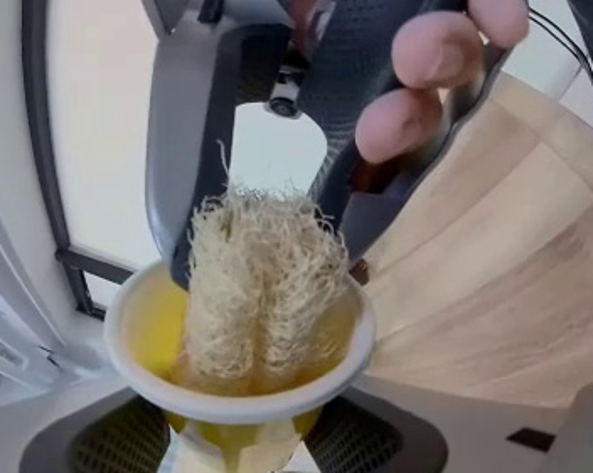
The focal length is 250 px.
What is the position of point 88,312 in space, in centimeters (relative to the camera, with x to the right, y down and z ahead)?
(-179.1, 68.1, 172.0)

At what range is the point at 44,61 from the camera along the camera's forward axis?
525 millimetres

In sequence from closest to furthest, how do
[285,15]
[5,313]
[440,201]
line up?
[285,15], [440,201], [5,313]

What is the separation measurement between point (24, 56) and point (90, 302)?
191.3cm

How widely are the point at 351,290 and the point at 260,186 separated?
979mm

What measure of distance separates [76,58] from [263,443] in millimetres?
1098

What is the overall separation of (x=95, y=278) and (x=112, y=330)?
6.520 ft

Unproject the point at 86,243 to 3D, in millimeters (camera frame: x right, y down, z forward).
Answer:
(-1253, 35, 1220)

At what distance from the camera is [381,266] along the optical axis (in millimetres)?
340

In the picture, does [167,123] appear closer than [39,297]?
Yes

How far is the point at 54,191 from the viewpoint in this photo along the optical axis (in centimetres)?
89.7

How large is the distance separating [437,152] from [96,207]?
1421 millimetres

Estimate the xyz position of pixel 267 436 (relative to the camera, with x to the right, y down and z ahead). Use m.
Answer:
(-0.005, 0.055, 0.059)

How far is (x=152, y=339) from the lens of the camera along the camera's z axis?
61 mm

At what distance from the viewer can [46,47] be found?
499mm

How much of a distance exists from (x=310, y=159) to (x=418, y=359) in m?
0.810

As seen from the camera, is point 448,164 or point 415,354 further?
point 448,164

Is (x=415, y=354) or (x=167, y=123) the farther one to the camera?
(x=415, y=354)

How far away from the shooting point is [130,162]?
34.92 inches

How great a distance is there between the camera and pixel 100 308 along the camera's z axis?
1.779 meters

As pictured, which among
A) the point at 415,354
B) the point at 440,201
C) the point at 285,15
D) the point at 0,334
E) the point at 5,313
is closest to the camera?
the point at 285,15

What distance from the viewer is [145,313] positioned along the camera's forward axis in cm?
6.3

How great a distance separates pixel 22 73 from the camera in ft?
1.596
